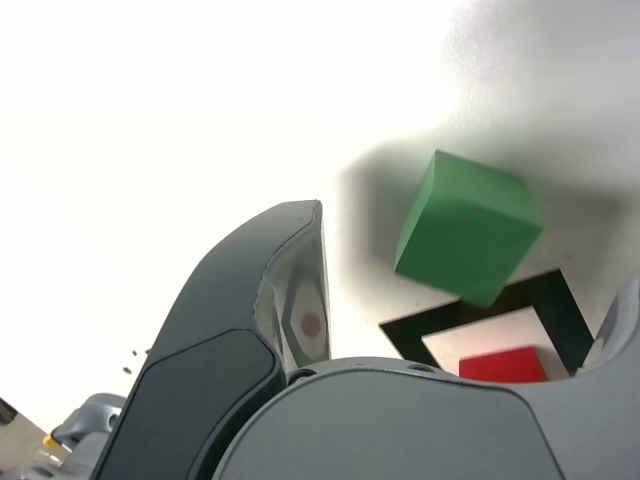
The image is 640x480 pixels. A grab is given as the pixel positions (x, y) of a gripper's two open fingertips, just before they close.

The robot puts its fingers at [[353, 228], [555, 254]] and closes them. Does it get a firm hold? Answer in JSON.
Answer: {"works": true}

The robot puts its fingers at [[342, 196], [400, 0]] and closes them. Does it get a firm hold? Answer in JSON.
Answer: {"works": false, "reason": "misses"}

